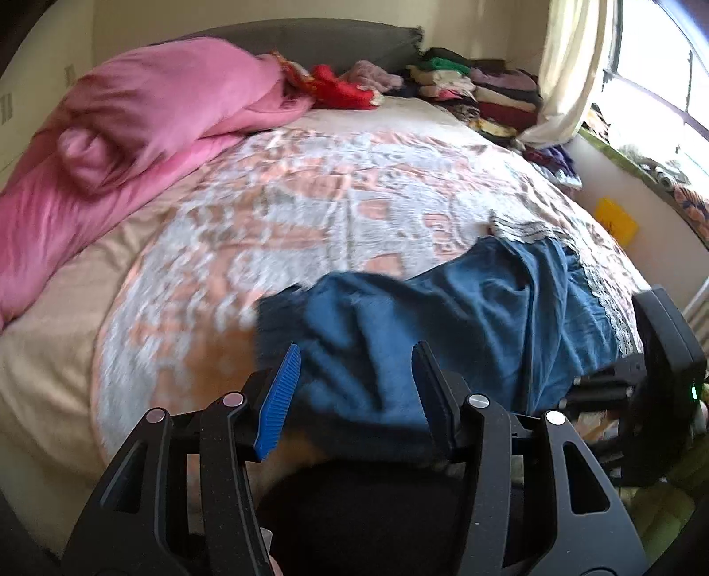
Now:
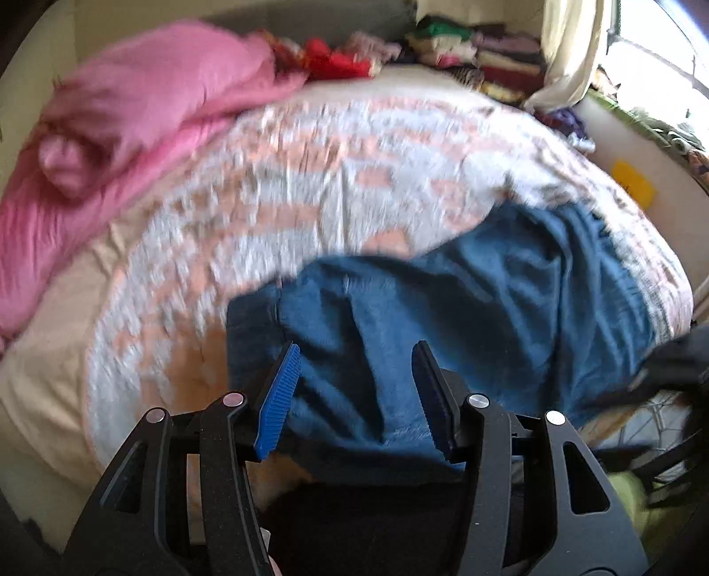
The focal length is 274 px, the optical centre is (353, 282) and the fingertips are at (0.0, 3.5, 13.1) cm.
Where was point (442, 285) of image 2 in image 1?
[429, 303]
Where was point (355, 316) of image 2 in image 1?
[360, 321]
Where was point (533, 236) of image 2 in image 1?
[509, 266]
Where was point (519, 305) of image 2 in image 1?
[492, 324]
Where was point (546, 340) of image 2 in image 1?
[516, 354]
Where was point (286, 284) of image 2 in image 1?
[304, 291]
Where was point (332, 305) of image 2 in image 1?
[342, 311]
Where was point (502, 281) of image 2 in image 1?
[479, 303]
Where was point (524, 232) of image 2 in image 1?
[502, 263]
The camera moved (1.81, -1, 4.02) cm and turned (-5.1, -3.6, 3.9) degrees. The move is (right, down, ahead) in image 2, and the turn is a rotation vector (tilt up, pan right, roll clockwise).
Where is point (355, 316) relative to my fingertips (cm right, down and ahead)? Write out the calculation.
Same point in image 1: (360, 321)
Lens distortion: small
With the camera's turn undone = (360, 321) rotated by (5.1, 3.6, -3.9) degrees = (379, 295)
Disparity in x = 379 − 355 = 24 px
Pixels from centre = 379 − 353 = 26 px
Depth = (focal length × move right − pixels from centre × move ahead) ÷ disparity = (274 × 1.81 − 26 × 4.02) ÷ 24 = (495.94 − 104.52) ÷ 24 = 391.42 ÷ 24 = 16.3 cm
Right of the camera = (x − centre x) × depth ÷ focal length = (355 − 353) × 16.3 ÷ 274 = 0.1 cm
Down from the camera = (y − centre y) × depth ÷ focal length = (316 − 282) × 16.3 ÷ 274 = 2.0 cm
Offset = (right, down, depth) − fingertips = (0.1, 2.0, 16.3) − (0.0, 3.5, 13.1) = (0.1, -1.5, 3.2) cm
Between the fingers? no
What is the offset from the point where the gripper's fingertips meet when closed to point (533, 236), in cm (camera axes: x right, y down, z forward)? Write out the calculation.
Same point in image 1: (509, 266)
Lens distortion: too large to triangulate
Estimated depth ≈ 22.4 cm
Right of the camera ≈ 17.7 cm
Down from the camera ≈ -4.6 cm
Offset = (right, down, depth) − fingertips = (17.7, -4.6, 22.4) − (0.0, 3.5, 13.1) = (17.7, -8.1, 9.3) cm
Between the fingers? no
